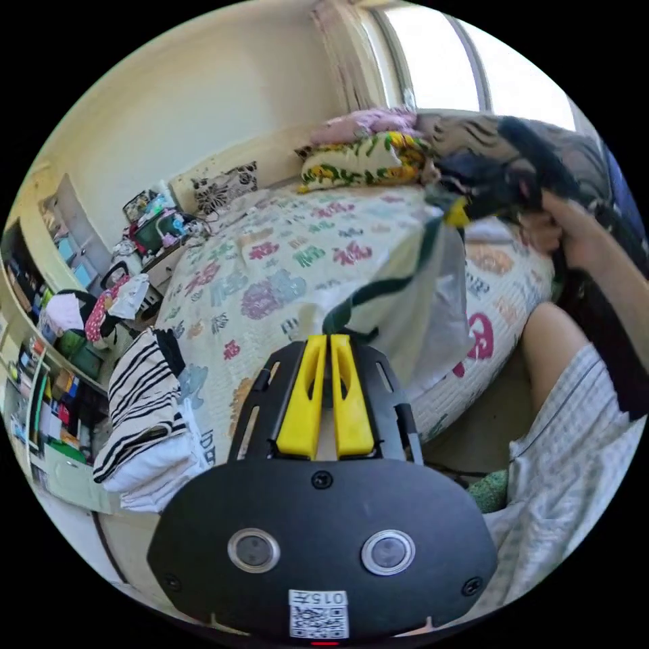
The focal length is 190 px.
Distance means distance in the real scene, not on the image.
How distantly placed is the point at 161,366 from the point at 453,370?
803 mm

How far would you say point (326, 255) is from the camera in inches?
28.05

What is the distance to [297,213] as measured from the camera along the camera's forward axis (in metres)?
1.140

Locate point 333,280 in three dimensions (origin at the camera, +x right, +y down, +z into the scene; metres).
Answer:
(0.024, -0.163, 0.610)

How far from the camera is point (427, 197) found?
0.935 meters

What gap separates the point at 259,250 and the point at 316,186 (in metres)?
1.106

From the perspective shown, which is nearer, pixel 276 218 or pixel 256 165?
pixel 276 218

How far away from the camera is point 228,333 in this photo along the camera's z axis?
1.913 ft

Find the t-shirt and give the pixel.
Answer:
(405,298)

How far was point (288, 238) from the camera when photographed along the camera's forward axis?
0.898 meters

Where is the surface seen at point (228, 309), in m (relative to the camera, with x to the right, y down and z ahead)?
(-0.366, -0.081, 0.659)

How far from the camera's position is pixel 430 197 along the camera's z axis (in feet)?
2.987

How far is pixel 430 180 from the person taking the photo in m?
1.056

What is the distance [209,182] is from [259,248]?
179.0cm

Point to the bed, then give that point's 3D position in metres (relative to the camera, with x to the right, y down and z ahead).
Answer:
(284, 270), at (-0.166, -0.238, 0.722)

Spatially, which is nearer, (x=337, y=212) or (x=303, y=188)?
(x=337, y=212)

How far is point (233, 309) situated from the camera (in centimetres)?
65.3

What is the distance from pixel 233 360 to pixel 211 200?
219.8 cm

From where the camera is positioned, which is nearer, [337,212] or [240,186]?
[337,212]
